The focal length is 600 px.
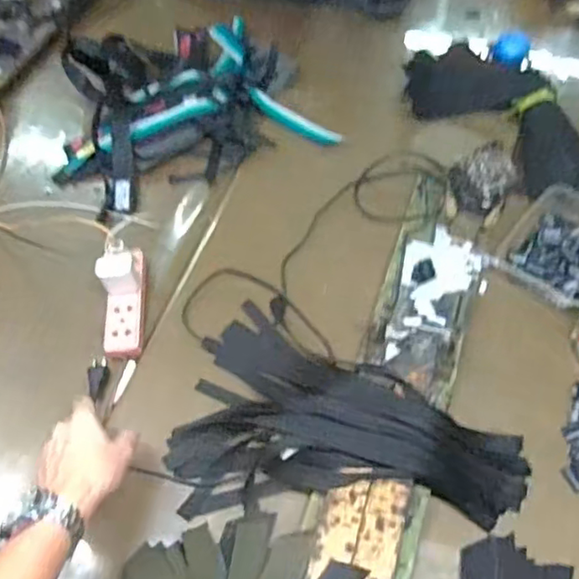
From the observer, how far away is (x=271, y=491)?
0.63 m

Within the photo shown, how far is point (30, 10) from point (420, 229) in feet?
2.66

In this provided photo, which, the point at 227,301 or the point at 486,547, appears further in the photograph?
the point at 227,301

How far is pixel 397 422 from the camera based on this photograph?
0.65 metres

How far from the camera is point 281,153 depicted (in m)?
0.90

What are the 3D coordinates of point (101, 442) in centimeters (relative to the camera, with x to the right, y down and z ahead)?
(-17.5, 14.0, 55.3)

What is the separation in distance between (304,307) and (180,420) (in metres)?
0.21

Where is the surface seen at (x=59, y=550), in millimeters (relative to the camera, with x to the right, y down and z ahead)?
(-172, 191, 446)

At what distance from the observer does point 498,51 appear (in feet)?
3.36

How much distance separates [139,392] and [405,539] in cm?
31.4

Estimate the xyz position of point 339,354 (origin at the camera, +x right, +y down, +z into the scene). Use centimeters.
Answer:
(5.6, 7.4, 71.5)

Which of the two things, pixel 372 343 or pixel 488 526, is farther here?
pixel 372 343

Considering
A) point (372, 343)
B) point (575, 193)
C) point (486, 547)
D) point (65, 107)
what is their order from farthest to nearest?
point (65, 107)
point (575, 193)
point (372, 343)
point (486, 547)

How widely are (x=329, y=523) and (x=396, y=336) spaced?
9.03 inches

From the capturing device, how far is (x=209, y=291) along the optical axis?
765 mm

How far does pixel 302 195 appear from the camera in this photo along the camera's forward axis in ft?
2.83

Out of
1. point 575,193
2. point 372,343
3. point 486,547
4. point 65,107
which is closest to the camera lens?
point 486,547

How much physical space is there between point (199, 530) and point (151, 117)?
0.60m

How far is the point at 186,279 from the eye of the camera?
776 mm

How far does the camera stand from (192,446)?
0.65 metres

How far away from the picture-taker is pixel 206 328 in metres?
0.73

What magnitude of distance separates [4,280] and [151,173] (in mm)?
256

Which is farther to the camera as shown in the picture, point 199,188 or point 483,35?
point 483,35
